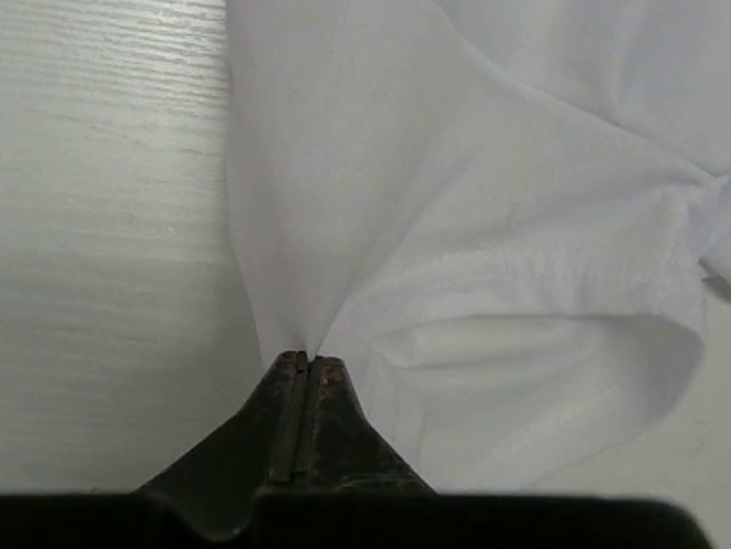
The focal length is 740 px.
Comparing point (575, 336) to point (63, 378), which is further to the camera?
point (575, 336)

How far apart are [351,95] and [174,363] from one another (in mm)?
88

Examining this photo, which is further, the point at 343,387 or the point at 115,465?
the point at 115,465

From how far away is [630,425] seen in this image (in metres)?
0.227

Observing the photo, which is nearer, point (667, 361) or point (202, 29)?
point (202, 29)

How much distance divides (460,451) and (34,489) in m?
0.122

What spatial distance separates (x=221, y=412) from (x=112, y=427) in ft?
0.100

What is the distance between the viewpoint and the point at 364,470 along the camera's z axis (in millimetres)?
88

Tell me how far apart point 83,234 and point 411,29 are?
0.342 ft

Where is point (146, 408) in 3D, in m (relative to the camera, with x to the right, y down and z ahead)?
(-0.062, 0.038, 0.204)

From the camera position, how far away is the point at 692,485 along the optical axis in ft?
0.810

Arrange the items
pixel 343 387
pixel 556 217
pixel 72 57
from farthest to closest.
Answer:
pixel 556 217, pixel 72 57, pixel 343 387

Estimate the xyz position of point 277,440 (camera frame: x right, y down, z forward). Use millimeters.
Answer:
(-12, 22, 97)

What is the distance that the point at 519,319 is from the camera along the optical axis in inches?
8.57

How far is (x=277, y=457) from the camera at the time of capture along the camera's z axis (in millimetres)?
92

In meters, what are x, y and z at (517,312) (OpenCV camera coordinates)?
(0.043, 0.011, 0.212)

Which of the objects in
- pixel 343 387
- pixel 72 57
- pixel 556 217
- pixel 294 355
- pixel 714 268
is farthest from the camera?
pixel 714 268

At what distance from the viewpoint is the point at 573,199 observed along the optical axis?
0.212m

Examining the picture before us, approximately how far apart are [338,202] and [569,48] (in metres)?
0.081

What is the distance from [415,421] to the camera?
21.5 centimetres

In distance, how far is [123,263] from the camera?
198mm

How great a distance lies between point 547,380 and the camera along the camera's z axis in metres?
0.221

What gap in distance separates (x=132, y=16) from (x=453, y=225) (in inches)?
3.98
